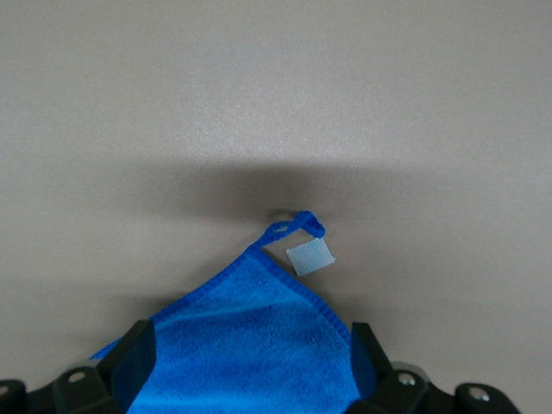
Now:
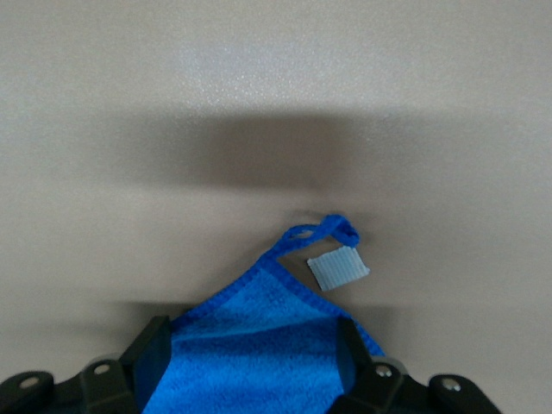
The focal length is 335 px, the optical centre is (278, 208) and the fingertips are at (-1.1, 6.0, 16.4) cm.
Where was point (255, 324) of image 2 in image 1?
[243, 302]
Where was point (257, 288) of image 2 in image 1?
[245, 271]
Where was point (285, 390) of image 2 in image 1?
[266, 363]
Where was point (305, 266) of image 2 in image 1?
[284, 254]
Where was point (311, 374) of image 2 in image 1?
[288, 349]
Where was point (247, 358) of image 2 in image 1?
[234, 334]
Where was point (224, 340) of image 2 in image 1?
[216, 318]
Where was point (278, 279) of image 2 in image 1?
[261, 264]
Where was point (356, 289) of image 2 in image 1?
[326, 275]
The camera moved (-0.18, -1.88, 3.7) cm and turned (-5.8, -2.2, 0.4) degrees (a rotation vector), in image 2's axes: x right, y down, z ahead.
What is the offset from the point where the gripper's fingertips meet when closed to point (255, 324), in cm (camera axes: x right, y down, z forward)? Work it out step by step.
In image 1: (243, 302)
Lens distortion: small
Without the rotation = (243, 302) rotated by (5.8, 2.2, -0.4) degrees = (257, 266)
Disparity in y = 266 - 324 = -58 px
Pixels from centre = 266 - 208 = 58 px
Depth = (focal length * move down - pixels from centre * move ahead) / disparity = (335 * (-1.88) - 58 * 3.7) / (-58) = (-629.8 - 214.6) / (-58) = -844.4 / (-58) = 14.6 cm
Right of the camera = (x - centre x) * depth / focal length = (255 - 278) * 14.6 / 335 = -1.0 cm
Down from the camera = (y - centre y) * depth / focal length = (324 - 208) * 14.6 / 335 = 5.1 cm
Offset = (right, down, depth) - fingertips = (-1.0, 5.1, 14.6) - (-1.1, 6.0, 16.4) = (0.1, -0.9, -1.8) cm
Would the fingertips close on that exact spot? maybe
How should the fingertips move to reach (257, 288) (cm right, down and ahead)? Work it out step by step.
In image 1: (245, 271)
Lens distortion: small
Without the rotation = (245, 271) rotated by (5.8, 2.2, -0.4) degrees = (259, 236)
Disparity in y = 236 - 288 = -52 px
Pixels from centre = 236 - 208 = 28 px
Depth = (focal length * move down - pixels from centre * move ahead) / disparity = (335 * (-1.88) - 28 * 3.7) / (-52) = (-629.8 - 103.6) / (-52) = -733.4 / (-52) = 14.1 cm
Right of the camera = (x - centre x) * depth / focal length = (257 - 278) * 14.1 / 335 = -0.9 cm
Down from the camera = (y - centre y) * depth / focal length = (288 - 208) * 14.1 / 335 = 3.4 cm
Offset = (right, down, depth) - fingertips = (-0.9, 3.4, 14.1) - (-1.1, 6.0, 16.4) = (0.2, -2.6, -2.3) cm
Would the fingertips close on that exact spot? no
